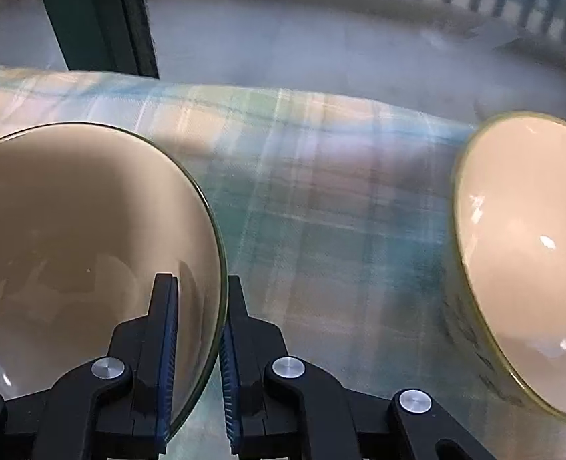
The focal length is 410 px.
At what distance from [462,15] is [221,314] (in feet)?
1.302

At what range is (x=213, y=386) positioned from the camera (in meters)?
0.156

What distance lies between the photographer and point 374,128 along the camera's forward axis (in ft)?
0.736

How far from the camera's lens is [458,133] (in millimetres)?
227

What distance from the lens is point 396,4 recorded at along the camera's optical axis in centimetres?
35.6

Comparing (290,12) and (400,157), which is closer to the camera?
(400,157)

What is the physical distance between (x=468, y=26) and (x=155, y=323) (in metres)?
0.416

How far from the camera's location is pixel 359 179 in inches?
8.17

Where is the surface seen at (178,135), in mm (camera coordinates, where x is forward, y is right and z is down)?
(214, -56, -51)

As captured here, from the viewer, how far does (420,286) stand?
0.602 ft

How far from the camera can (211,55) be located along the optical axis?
0.451m

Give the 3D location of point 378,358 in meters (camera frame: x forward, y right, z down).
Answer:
(0.167, 0.042, 0.054)

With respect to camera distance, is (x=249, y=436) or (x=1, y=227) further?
(x=1, y=227)

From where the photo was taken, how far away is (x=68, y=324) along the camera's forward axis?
14.2 centimetres

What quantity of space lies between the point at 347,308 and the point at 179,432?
0.284 feet

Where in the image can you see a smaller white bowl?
(557,268)
